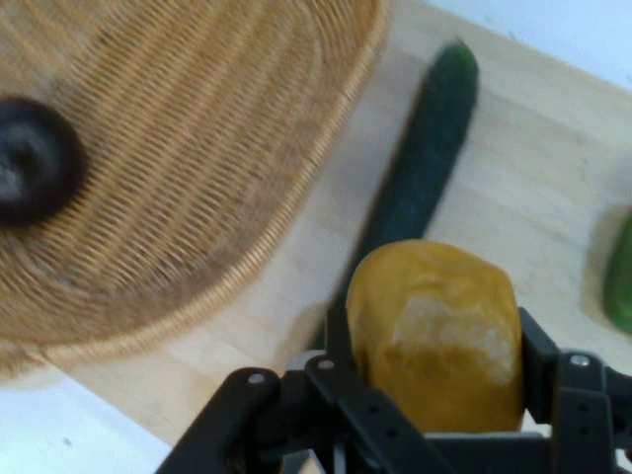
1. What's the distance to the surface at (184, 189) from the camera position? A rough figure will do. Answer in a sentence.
Seen from the camera, the surface at (184, 189) lies at a depth of 39 cm.
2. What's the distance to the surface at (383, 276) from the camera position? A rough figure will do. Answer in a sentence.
Seen from the camera, the surface at (383, 276) lies at a depth of 17 cm.
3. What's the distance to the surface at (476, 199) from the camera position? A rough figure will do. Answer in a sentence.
Seen from the camera, the surface at (476, 199) lies at a depth of 38 cm.
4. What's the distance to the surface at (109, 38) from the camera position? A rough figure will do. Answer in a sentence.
Seen from the camera, the surface at (109, 38) lies at a depth of 43 cm.
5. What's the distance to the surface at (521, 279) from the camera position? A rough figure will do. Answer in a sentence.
Seen from the camera, the surface at (521, 279) lies at a depth of 36 cm.
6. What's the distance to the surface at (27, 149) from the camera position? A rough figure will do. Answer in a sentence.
Seen from the camera, the surface at (27, 149) lies at a depth of 35 cm.
